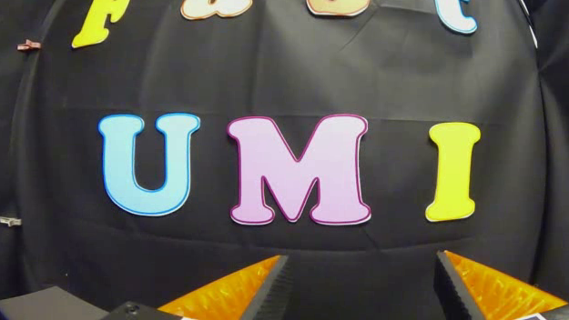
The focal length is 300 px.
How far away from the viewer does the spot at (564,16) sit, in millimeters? about 504 millimeters
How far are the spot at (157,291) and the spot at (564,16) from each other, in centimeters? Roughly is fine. about 155 centimeters
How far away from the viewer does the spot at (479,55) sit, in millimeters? about 713 millimeters
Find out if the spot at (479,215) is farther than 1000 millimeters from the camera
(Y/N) N
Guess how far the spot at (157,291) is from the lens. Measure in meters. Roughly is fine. about 0.71 meters
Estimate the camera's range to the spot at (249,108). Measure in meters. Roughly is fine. about 0.75 meters
